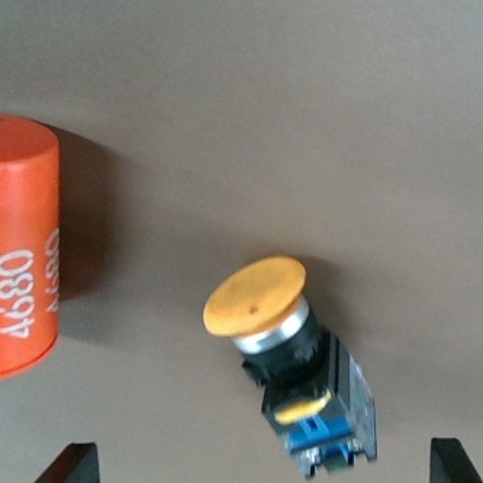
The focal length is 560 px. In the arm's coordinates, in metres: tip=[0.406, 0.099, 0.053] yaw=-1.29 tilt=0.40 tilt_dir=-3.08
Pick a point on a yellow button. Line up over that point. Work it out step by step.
Yellow button: at (258, 296)
Where the gripper would land: (282, 373)
Gap right in the image ≈ -0.007 m
Gap up in the image ≈ 0.028 m
Image right, in the arm's axes = (cos(yaw), sin(yaw)) = (cos(-1.29), sin(-1.29)) = (0.277, -0.961)
Image up, in the arm's axes = (-sin(yaw), cos(yaw)) = (0.961, 0.277)
Move = gap right * image right + gap up * image up = -0.007 * (0.277, -0.961) + 0.028 * (0.961, 0.277) = (0.025, 0.014) m
New position = tip + move = (0.406, 0.099) + (0.025, 0.014) = (0.431, 0.113) m
Length of the move = sqrt(0.025^2 + 0.014^2) = 0.029 m
Lined up already (within 0.02 m)? 0.029 >= 0.02, so no
